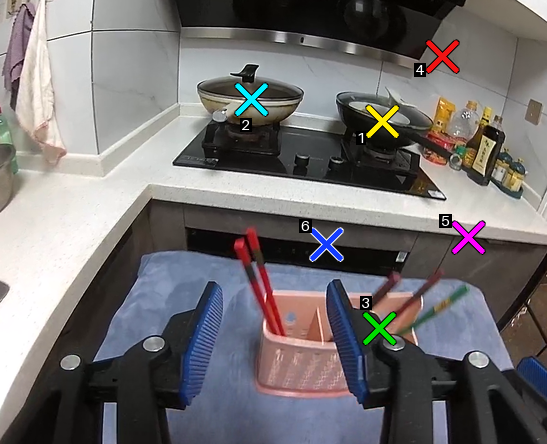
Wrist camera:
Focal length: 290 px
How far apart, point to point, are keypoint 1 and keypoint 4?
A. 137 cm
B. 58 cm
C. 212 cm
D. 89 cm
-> B.
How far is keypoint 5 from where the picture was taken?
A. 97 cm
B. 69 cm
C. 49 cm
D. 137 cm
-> B.
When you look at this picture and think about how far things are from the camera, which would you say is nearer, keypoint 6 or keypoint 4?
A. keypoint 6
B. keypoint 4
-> A.
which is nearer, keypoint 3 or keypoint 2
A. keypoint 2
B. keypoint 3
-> B.
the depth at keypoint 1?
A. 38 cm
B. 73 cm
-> B.
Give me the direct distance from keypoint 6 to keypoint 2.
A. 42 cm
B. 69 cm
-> A.
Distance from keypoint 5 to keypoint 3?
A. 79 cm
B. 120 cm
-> A.
